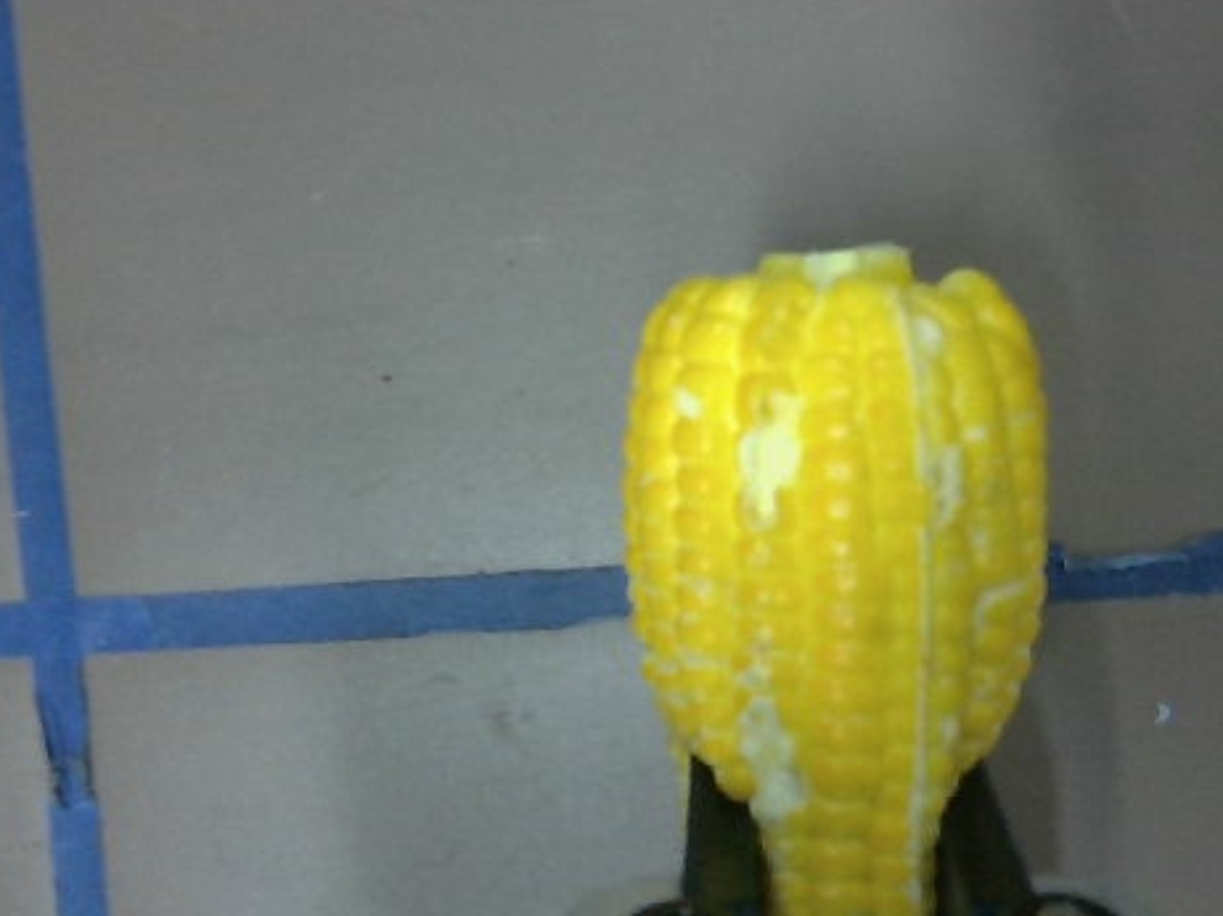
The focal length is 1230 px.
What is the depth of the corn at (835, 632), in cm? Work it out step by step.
True size ≈ 4.8 cm
Endpoints: (639, 632), (1033, 632)
Size in the image = 1033 - 639 = 394 px
Depth = focal length * true size / size in the image = 1230 * 4.8 / 394 = 15.0 cm
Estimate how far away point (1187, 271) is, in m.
0.198
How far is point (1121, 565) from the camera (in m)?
0.200
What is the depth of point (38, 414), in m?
0.219
